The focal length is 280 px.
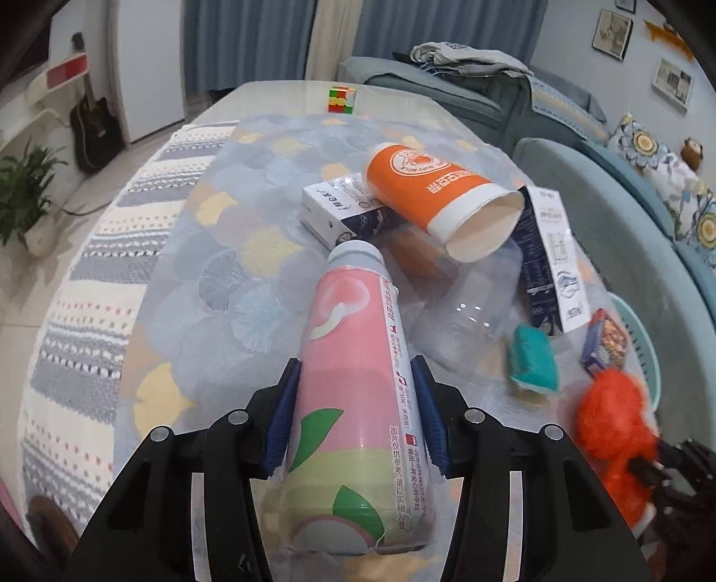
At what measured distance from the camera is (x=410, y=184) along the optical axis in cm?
17.1

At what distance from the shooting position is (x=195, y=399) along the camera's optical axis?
0.140m

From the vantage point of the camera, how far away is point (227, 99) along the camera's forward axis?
1.787 ft

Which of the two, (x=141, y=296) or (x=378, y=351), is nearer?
(x=378, y=351)

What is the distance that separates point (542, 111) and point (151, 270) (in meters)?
1.377

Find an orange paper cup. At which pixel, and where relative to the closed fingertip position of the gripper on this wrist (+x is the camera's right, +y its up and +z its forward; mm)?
[443, 197], offset (51, 93, 19)

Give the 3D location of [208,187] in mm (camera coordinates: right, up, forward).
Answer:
(-173, 126, 268)

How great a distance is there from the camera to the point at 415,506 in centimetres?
6.1

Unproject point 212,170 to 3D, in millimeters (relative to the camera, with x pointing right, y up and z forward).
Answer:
(-187, 162, 292)

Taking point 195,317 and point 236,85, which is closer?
point 195,317

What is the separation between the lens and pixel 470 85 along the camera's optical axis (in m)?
1.027

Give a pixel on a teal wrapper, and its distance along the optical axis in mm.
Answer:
(533, 358), 165 mm

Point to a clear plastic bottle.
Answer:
(466,323)

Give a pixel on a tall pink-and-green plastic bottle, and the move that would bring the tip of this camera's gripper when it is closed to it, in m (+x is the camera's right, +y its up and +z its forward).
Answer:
[358,390], offset (0.000, 0.004, -0.042)

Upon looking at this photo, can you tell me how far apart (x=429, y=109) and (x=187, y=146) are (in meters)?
0.681

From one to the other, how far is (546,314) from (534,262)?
0.046 meters

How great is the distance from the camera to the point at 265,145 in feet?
1.109

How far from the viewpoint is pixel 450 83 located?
103.6 cm

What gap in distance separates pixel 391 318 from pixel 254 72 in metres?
2.208

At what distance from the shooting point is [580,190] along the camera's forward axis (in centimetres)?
69.5

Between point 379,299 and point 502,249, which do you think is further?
point 502,249
